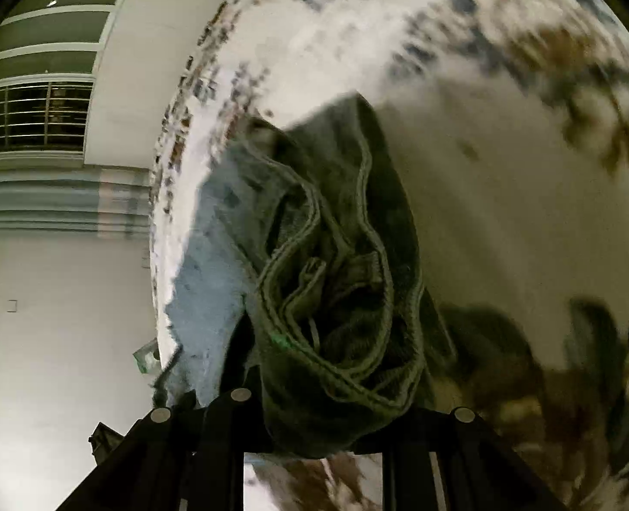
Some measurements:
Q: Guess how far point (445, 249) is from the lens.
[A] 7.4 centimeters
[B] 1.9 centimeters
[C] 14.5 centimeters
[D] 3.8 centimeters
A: [C] 14.5 centimeters
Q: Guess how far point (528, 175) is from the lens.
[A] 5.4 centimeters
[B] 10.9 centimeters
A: [B] 10.9 centimeters
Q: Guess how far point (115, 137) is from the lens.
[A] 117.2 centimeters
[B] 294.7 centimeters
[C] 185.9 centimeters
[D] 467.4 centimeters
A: [A] 117.2 centimeters
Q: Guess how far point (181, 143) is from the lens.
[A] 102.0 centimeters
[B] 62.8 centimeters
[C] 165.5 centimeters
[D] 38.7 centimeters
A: [B] 62.8 centimeters
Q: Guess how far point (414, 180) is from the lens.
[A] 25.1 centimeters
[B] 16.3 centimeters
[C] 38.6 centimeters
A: [B] 16.3 centimeters
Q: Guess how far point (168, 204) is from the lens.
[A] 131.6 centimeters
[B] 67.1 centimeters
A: [B] 67.1 centimeters
